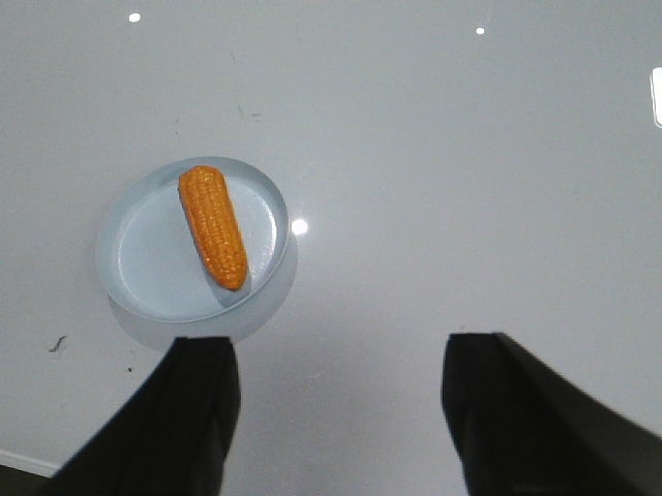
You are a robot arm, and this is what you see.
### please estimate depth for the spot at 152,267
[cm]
~48.9 cm.

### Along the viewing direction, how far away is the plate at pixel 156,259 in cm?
~49.2 cm.

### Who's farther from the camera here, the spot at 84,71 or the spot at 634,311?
The spot at 84,71.

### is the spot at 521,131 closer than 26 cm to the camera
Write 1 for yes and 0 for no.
0

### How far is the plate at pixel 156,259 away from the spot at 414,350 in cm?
~25.7 cm.

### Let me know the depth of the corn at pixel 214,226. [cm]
~45.8 cm.

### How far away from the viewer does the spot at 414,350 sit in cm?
~43.3 cm.

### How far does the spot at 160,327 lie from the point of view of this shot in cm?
~46.1 cm.

